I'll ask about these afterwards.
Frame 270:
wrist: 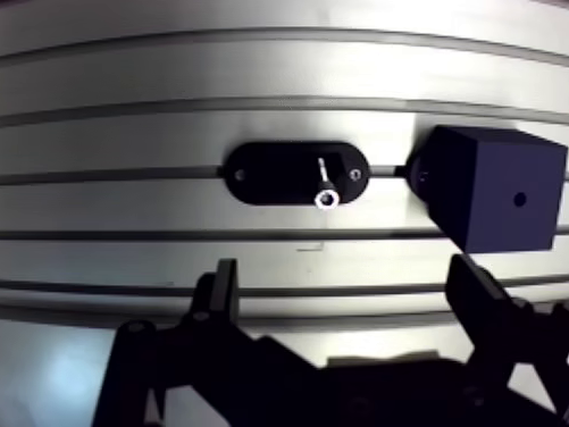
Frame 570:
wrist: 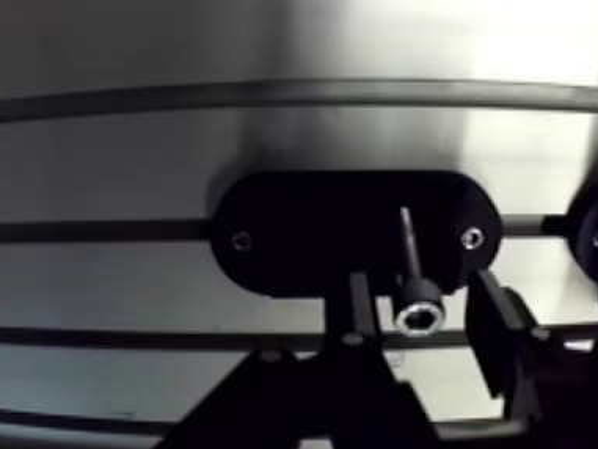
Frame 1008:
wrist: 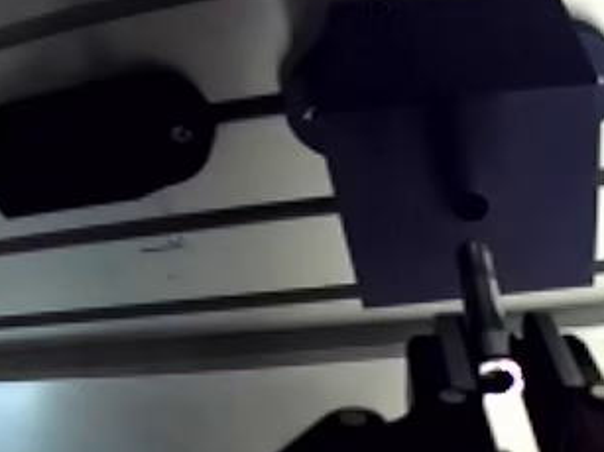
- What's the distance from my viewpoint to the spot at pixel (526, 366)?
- 6.3in
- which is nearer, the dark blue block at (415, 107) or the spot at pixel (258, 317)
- The dark blue block at (415, 107)
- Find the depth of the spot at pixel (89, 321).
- 14.5in
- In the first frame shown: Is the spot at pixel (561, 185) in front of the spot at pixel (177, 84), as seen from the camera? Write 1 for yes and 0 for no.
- 1
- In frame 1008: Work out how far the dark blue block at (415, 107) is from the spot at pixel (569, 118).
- 1.6in
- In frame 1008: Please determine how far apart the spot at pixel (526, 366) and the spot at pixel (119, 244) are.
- 8.5in
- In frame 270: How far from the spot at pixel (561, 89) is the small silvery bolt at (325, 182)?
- 8.8in
